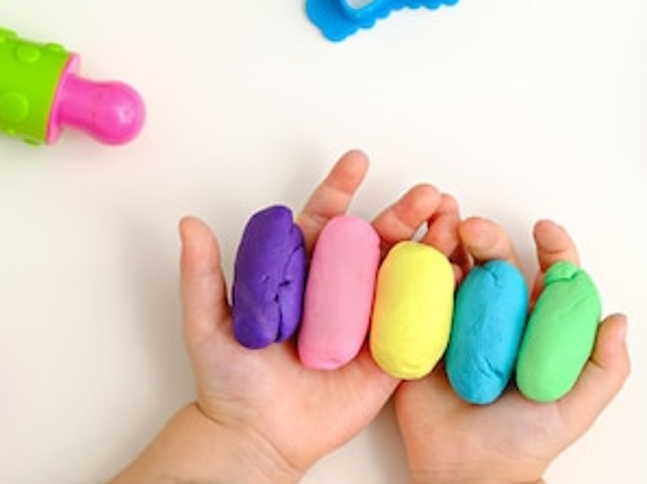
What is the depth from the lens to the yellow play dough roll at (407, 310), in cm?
65.0
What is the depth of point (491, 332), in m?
0.653
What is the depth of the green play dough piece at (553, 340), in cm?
64.9
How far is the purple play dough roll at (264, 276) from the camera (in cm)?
64.6
